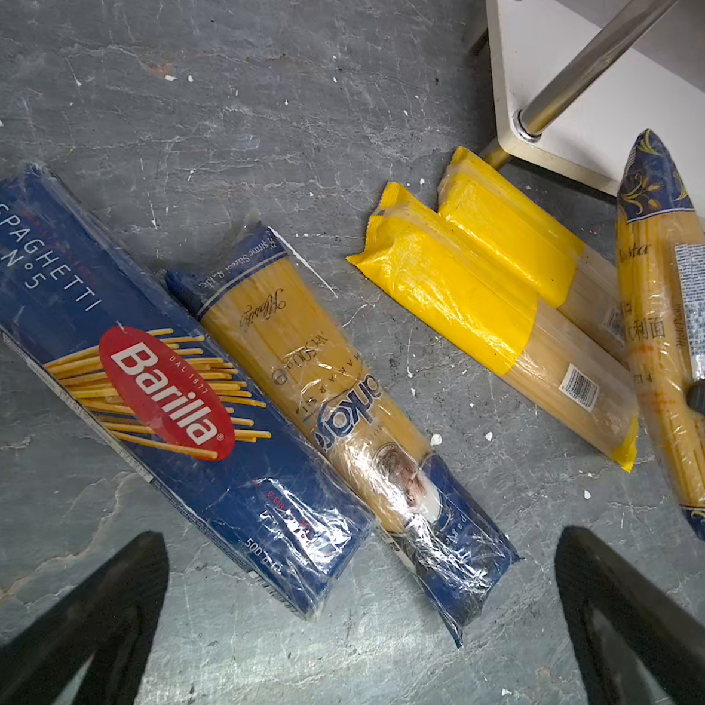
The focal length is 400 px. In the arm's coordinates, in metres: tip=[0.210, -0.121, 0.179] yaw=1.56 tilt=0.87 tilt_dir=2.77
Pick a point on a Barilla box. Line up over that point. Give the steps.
Barilla box: at (139, 386)
Going straight down, the gripper lands at: (264, 515)
Offset right in the image ≈ -0.066 m
Offset up in the image ≈ 0.057 m
Image right, in the arm's axes = (cos(yaw), sin(yaw)) = (cos(1.56), sin(1.56)) = (0.011, 1.000)
Image up, in the arm's axes = (-sin(yaw), cos(yaw)) = (-1.000, 0.011)
Move = offset right × image right + offset up × image up = -0.066 × (0.011, 1.000) + 0.057 × (-1.000, 0.011) = (-0.058, -0.065) m
Goal = tip + move = (0.210, -0.121) + (-0.058, -0.065) = (0.152, -0.186) m
Length of the move = √((-0.058)² + (-0.065)²) = 0.087 m
Lined up before moving (within 0.02 m)? 0.087 ≥ 0.02, so no
